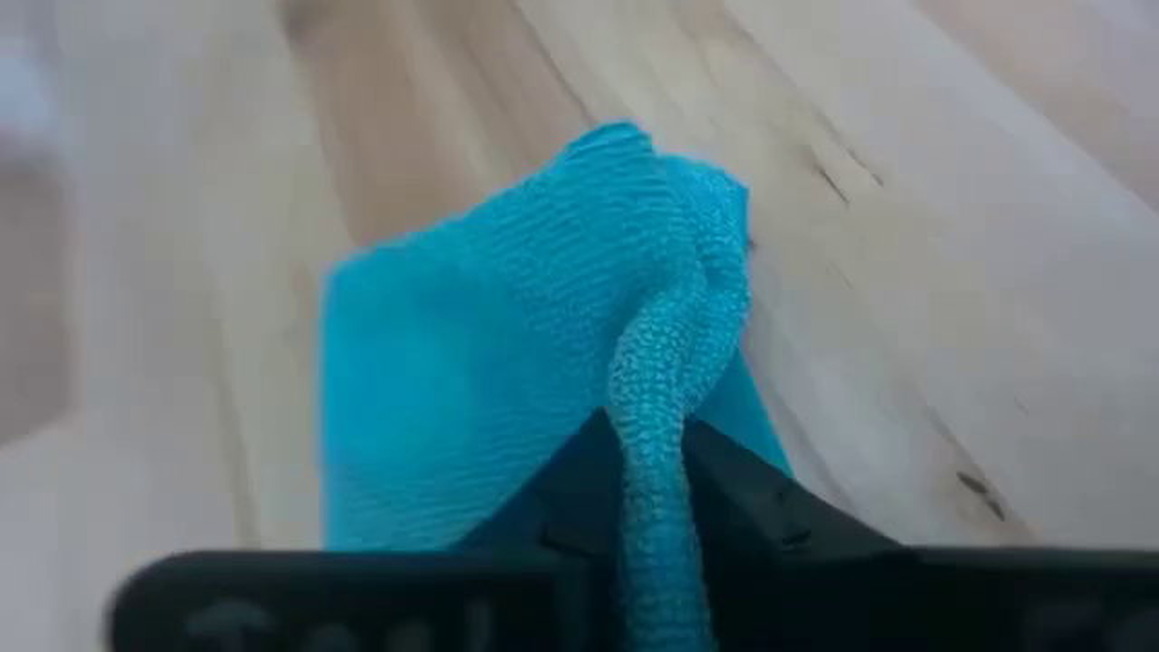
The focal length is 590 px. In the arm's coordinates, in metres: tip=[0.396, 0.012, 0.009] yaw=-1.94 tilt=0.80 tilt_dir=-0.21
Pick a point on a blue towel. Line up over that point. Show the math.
Blue towel: pixel (669, 370)
Spot straight below the gripper: (638, 429)
Error right in the image ≈ 0.006 m
Error up in the image ≈ 0.007 m
Image right, in the arm's axes = (cos(yaw), sin(yaw)) = (cos(-1.94), sin(-1.94)) = (-0.361, -0.933)
Image up, in the arm's axes = (-sin(yaw), cos(yaw)) = (0.933, -0.361)
Move = error right × image right + error up × image up = 0.006 × (-0.361, -0.933) + 0.007 × (0.933, -0.361) = (0.004, -0.008) m
Goal = tip + move = (0.396, 0.012) + (0.004, -0.008) = (0.400, 0.004) m
Distance to move = √(0.004² + (-0.008)²) = 0.009 m
Lined up before the move (within 0.02 m)? 0.009 < 0.02, so yes
